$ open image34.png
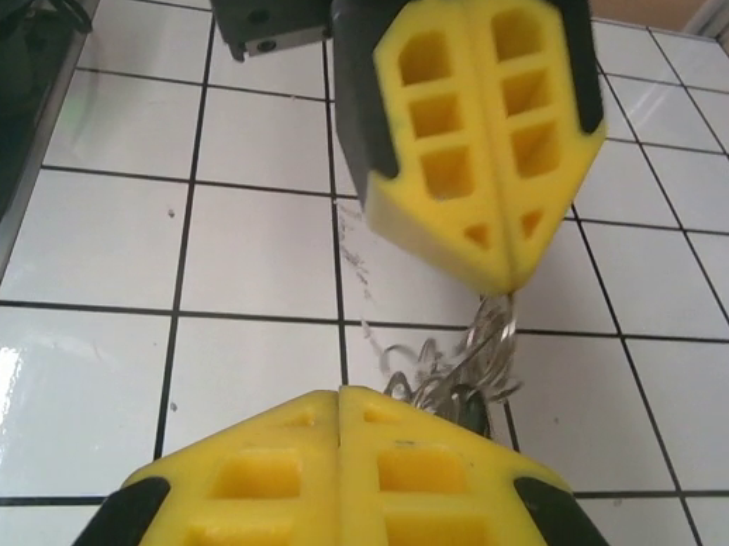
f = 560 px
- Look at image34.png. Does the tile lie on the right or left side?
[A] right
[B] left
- B
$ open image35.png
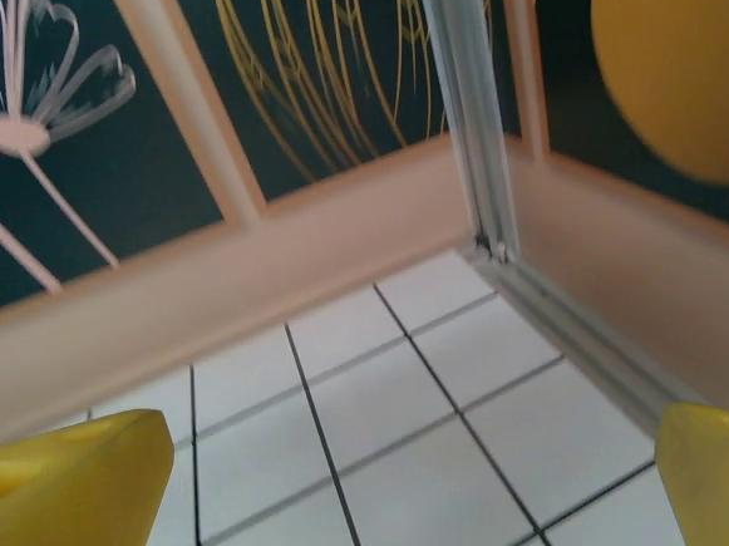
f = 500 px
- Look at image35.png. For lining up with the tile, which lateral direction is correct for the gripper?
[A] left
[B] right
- B
